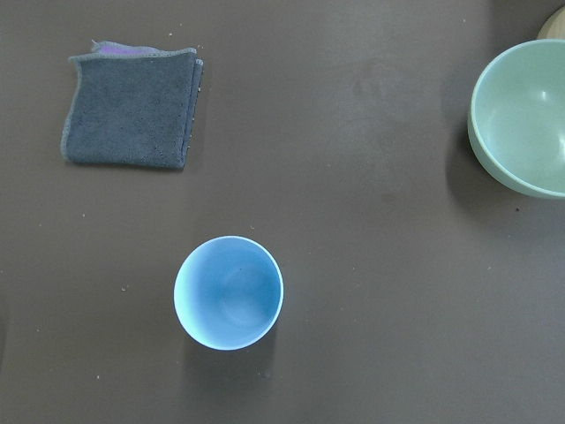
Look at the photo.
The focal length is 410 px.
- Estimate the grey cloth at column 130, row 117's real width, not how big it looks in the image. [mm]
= 125
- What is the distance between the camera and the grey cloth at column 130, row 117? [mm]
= 402
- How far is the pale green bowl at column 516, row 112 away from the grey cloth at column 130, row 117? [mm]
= 362
